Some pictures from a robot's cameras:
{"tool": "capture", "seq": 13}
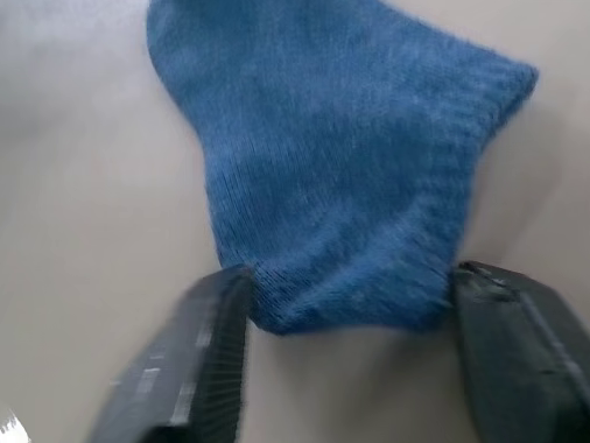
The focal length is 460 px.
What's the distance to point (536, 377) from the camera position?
6.0 cm
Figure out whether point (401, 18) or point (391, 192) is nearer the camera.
point (391, 192)
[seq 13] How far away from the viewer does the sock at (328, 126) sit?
10.9 cm
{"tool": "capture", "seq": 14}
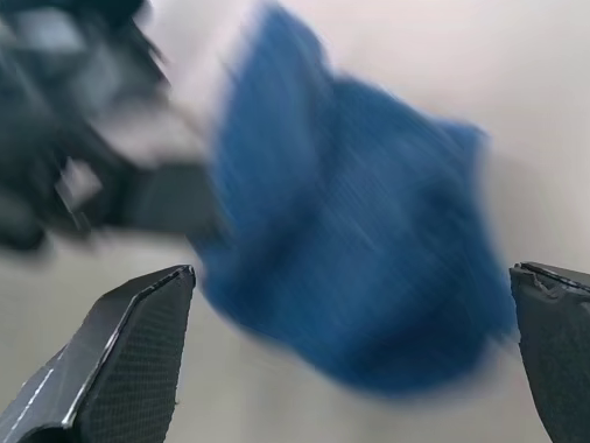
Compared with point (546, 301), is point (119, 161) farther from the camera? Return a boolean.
true
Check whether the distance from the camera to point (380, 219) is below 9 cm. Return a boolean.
false
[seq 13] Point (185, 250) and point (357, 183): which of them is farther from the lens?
point (185, 250)
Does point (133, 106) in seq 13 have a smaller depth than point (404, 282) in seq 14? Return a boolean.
false
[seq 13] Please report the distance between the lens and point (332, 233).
9.9 cm
